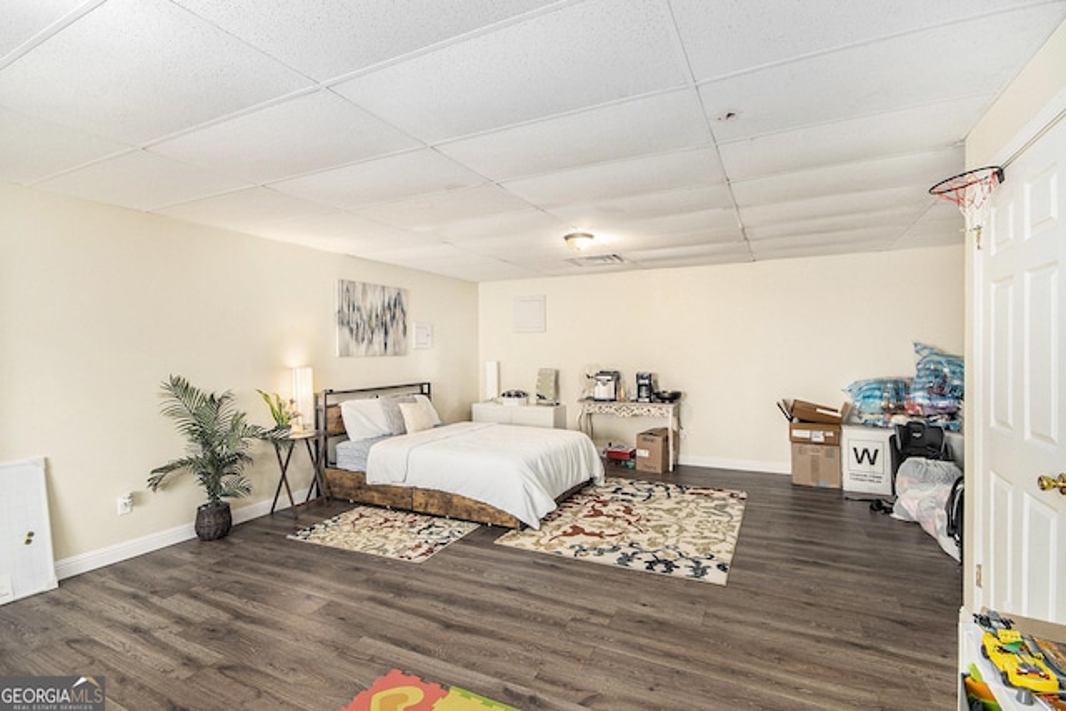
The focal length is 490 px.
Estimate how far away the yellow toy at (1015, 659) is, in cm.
115.9
